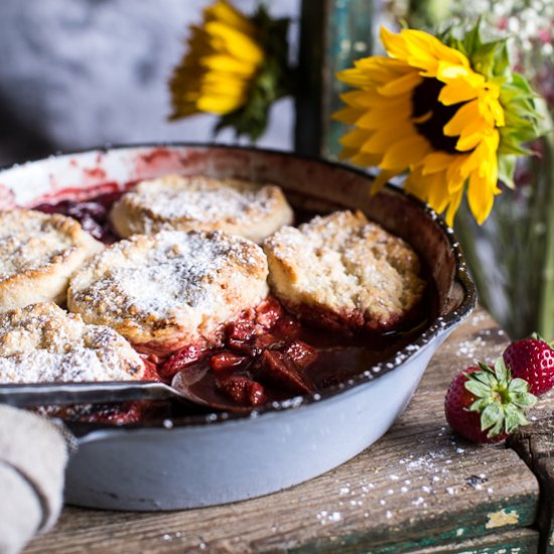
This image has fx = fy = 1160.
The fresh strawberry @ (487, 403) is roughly 3 centimeters across.
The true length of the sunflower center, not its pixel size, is 3 centimeters.
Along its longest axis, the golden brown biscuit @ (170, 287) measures 8 centimeters.
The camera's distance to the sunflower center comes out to 50 centimeters.
